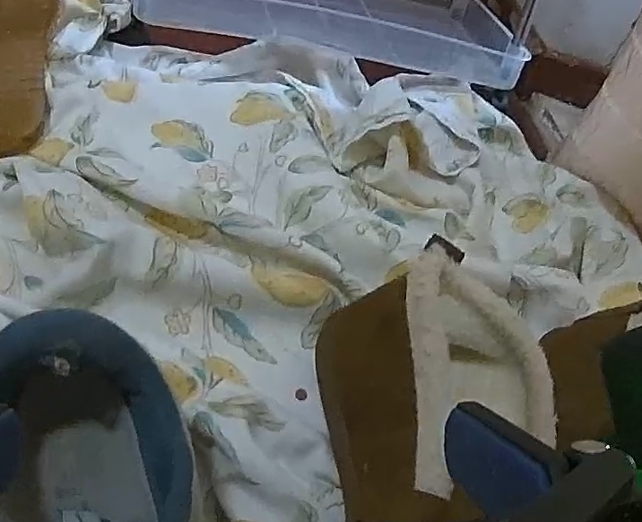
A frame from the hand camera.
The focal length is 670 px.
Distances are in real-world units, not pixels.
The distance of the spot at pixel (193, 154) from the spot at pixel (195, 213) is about three inches.
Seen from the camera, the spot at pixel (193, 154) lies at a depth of seventeen inches.
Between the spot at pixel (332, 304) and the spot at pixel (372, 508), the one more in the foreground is the spot at pixel (372, 508).
